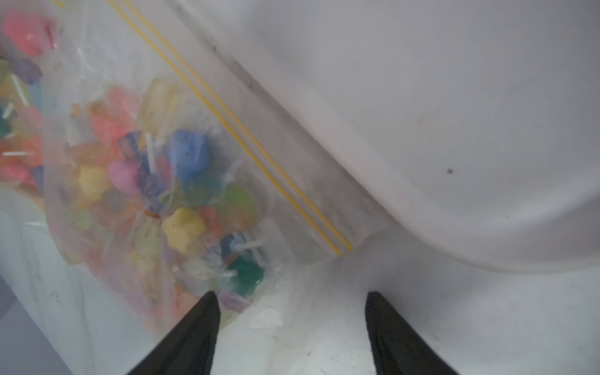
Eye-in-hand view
I need to line up with the tray at (454, 113). How far sideways? Answer in mm.
Right by 49 mm
For this image, determine the depth of the tray at (454, 113). Answer in mm.
64 mm
